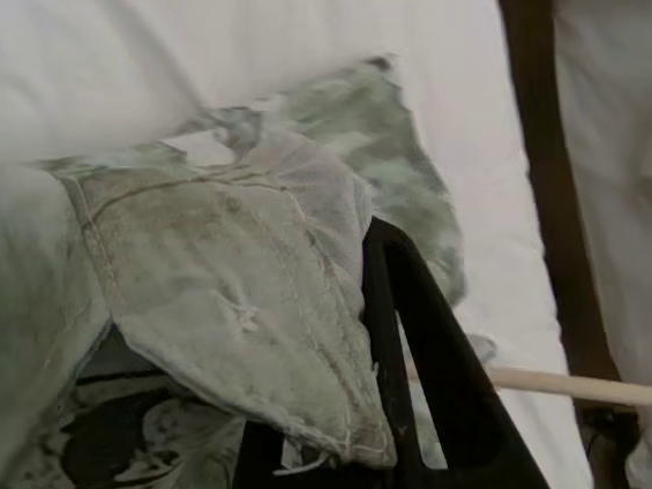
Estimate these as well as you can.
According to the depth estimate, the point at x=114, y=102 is 42 cm from the camera.
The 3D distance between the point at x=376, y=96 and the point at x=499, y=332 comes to 20 cm.
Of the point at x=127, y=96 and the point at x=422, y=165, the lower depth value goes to the point at x=127, y=96.
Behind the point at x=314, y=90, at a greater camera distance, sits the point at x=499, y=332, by 8 cm.
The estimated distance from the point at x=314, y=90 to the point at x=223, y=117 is 7 cm.
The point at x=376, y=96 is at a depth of 49 cm.
